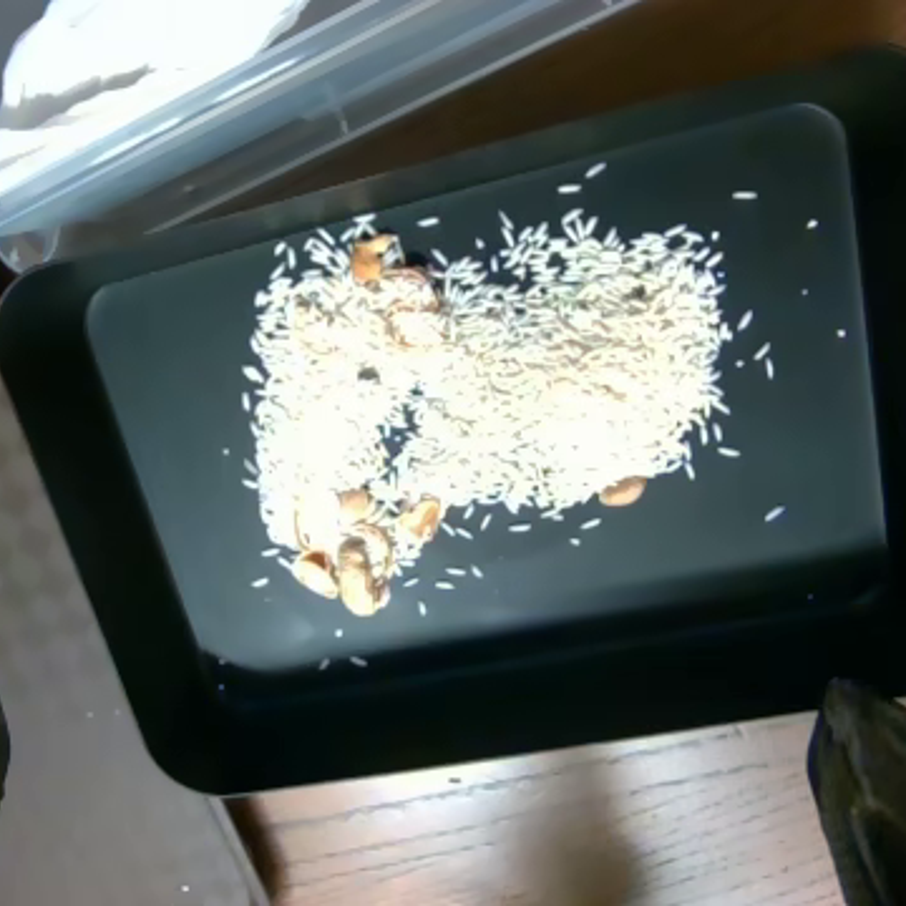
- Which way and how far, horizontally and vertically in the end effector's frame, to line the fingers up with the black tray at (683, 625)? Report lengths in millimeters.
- 101 mm right; 107 mm down.
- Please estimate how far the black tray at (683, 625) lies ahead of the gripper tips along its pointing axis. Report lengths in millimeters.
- 167 mm.
